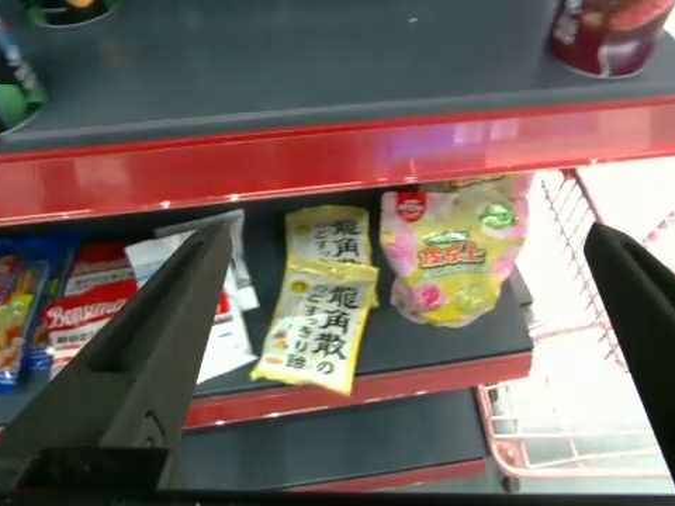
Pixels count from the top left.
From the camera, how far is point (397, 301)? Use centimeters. About 66.3 cm.
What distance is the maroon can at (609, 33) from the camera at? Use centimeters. Somewhere near 27.2 cm.
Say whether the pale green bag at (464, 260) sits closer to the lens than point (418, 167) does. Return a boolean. false
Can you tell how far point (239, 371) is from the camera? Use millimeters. It's about 629 mm away.
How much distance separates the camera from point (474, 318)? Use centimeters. About 65.9 cm.
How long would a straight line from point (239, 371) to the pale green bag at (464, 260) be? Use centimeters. Around 32.7 cm, point to point.
